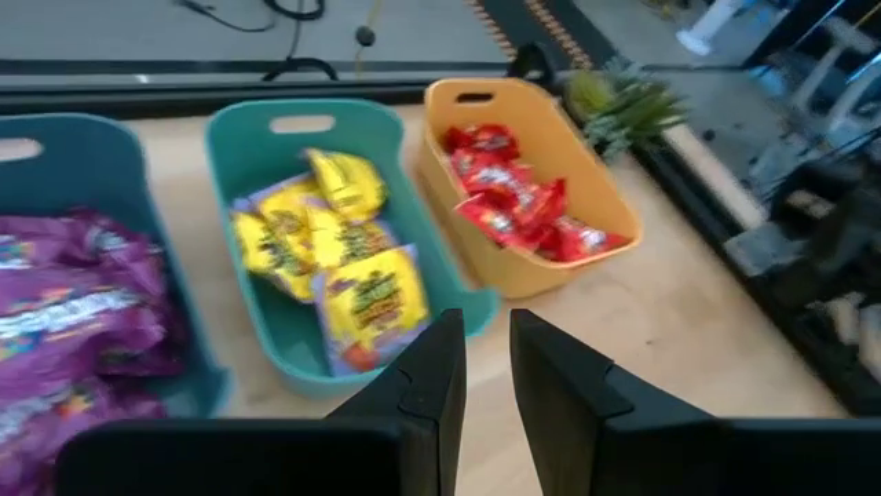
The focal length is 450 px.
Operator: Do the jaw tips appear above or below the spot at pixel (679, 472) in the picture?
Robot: In the picture, the jaw tips are above the spot at pixel (679, 472).
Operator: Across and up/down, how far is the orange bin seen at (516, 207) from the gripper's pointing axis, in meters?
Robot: Shift 0.052 m right and 0.040 m down.
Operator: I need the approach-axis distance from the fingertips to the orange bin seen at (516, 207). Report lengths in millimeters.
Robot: Roughly 282 mm ahead of the tips.
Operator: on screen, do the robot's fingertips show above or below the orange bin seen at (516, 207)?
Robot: In the photo, the robot's fingertips are below the orange bin seen at (516, 207).
